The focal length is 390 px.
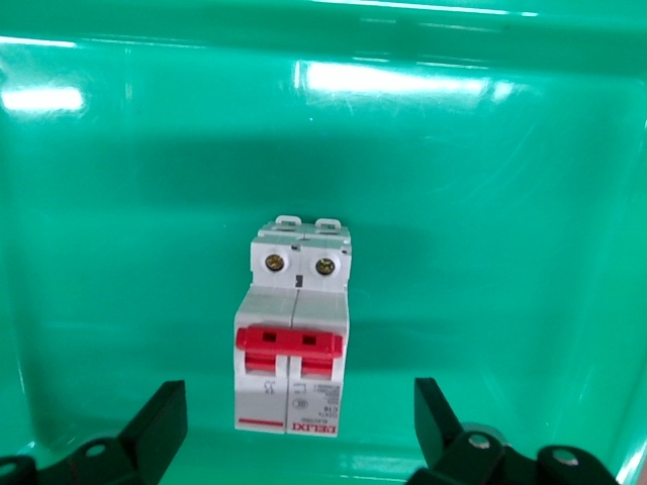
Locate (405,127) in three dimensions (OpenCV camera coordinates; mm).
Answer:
(34, -49, 164)

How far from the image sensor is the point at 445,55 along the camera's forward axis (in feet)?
0.494

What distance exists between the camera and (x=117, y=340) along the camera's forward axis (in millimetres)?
201

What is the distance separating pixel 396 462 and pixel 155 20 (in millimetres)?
242

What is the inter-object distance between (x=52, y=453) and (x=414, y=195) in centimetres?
24.9

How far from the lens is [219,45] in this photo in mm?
154

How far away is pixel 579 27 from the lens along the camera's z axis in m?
0.133

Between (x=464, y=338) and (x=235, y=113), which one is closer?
(x=235, y=113)

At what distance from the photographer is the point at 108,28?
0.150 metres

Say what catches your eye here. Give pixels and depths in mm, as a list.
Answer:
- breaker [293, 333]: 125 mm

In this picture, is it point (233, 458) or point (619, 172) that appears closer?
point (619, 172)

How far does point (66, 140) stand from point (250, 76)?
0.088 meters

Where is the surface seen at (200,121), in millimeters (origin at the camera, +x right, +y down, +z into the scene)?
(-54, -52, 167)

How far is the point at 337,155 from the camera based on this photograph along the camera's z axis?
16.9 centimetres

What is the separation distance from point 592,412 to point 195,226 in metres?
0.206

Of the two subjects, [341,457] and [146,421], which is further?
[341,457]

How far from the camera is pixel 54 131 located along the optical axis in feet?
0.559

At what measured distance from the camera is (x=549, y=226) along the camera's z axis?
0.572 feet
